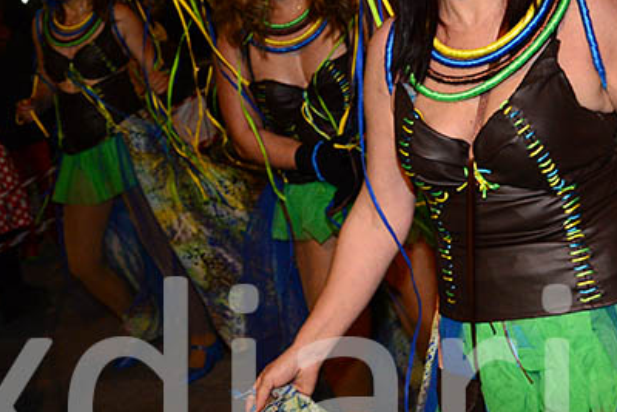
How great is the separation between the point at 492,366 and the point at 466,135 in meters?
0.48

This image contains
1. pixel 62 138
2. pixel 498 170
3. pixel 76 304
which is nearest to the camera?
pixel 498 170

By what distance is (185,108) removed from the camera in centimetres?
523

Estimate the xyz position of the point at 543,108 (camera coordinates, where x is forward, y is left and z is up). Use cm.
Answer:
(196, -47, 19)

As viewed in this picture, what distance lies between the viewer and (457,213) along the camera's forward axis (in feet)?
6.95

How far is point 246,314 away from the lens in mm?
4530

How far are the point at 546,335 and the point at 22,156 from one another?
21.3 feet

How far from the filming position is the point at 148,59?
5.02m

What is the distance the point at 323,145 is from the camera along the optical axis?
11.7 ft

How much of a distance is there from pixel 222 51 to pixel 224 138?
38.0 inches

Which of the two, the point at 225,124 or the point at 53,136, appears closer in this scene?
the point at 225,124

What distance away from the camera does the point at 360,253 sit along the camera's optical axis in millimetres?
2323

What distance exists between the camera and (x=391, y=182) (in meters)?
2.31

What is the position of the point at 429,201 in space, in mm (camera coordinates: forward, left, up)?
(2172, -261, 11)

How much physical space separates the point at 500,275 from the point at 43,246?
6717mm

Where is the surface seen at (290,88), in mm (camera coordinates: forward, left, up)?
(3856, 68, 451)

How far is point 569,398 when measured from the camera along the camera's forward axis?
6.74 ft

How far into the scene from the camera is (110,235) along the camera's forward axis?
539 centimetres

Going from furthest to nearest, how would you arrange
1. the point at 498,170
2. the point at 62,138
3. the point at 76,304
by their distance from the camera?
the point at 76,304, the point at 62,138, the point at 498,170

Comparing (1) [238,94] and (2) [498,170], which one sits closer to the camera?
(2) [498,170]

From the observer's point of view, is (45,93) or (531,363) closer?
(531,363)

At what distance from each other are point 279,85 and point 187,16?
2.00 m

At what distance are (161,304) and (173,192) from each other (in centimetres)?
73
